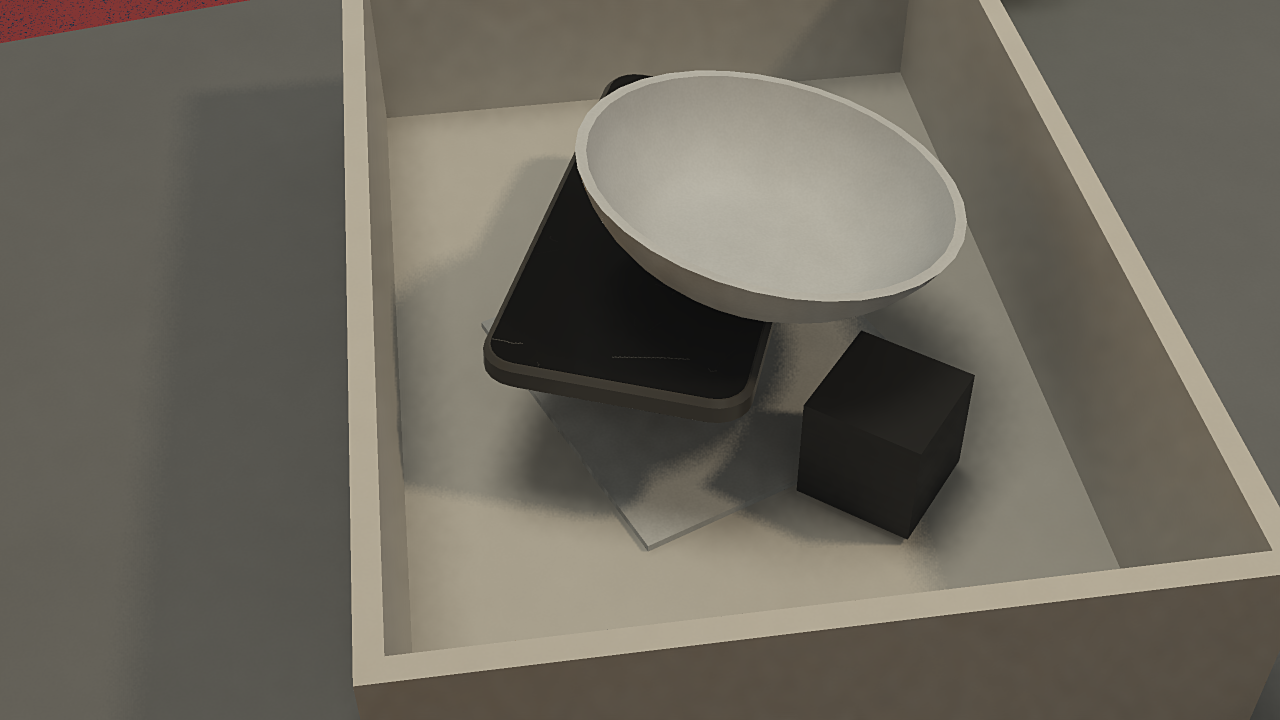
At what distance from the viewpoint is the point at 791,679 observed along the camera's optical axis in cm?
34.6

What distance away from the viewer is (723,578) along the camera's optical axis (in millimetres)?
436

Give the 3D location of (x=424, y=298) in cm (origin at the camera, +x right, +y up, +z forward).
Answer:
(-6.8, 1.9, 51.7)

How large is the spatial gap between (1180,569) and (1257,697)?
0.054 meters

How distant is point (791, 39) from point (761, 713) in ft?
0.993

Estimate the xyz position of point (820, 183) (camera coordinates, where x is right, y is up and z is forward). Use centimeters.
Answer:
(5.3, 5.2, 48.1)

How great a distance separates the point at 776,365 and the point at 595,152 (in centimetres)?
8.9

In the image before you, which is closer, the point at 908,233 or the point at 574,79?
the point at 908,233

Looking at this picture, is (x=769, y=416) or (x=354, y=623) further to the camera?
(x=769, y=416)

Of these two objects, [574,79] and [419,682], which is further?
[574,79]

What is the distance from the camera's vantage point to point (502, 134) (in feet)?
1.898

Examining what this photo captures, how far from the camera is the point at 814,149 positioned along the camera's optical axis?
1.586 ft

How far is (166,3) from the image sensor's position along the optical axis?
202.1 cm

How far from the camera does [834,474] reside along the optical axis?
0.442 metres

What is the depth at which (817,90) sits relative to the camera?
48.4 cm

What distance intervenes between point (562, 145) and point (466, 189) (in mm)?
40

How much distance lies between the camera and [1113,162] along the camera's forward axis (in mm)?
568

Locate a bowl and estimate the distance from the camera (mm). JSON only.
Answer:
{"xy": [768, 195], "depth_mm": 479}
